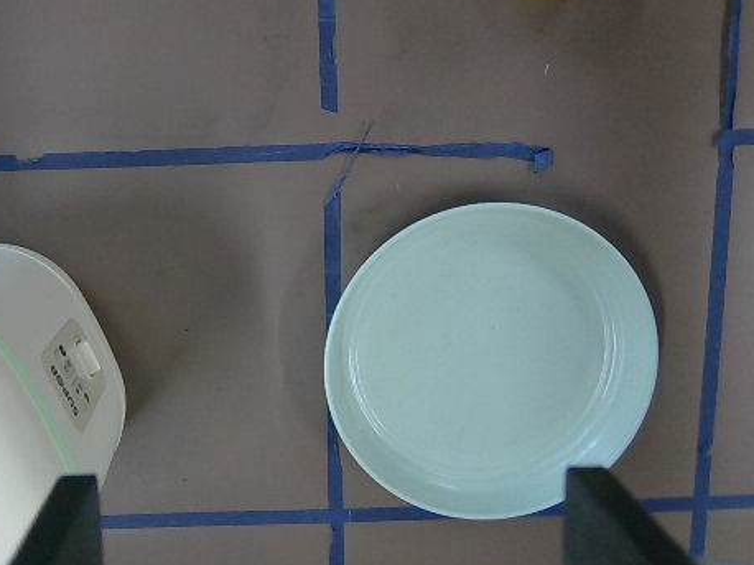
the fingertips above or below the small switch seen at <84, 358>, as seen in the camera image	below
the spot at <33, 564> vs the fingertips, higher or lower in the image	lower
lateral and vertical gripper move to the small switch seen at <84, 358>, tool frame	left 108 millimetres and down 44 millimetres
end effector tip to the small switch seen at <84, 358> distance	258 millimetres
